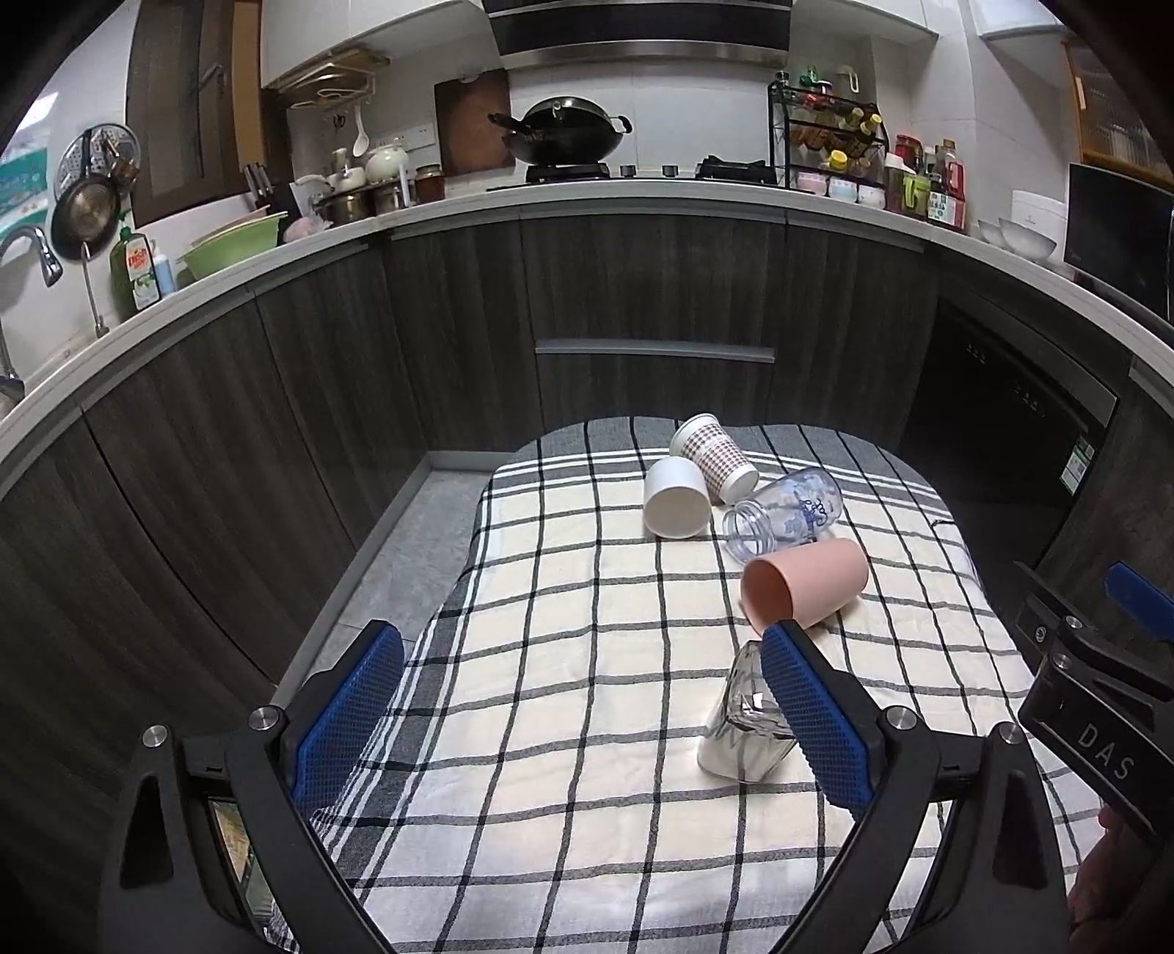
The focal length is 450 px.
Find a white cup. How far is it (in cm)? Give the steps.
Location: (676, 500)
Opposite edges: (677, 456), (677, 539)
Apparent span = 539 − 456 = 83 px
True span ≈ 8.5 cm
Depth = focal length × true span ÷ apparent span = 450 × 8.5 ÷ 83 = 46.1 cm
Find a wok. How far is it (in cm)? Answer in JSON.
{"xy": [562, 136], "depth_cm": 88.6}
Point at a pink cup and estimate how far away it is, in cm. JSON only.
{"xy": [803, 583], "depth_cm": 31.9}
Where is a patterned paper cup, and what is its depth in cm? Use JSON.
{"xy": [712, 457], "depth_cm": 48.2}
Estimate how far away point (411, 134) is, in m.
1.165
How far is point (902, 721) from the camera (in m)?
0.061
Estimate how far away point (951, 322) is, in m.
0.707
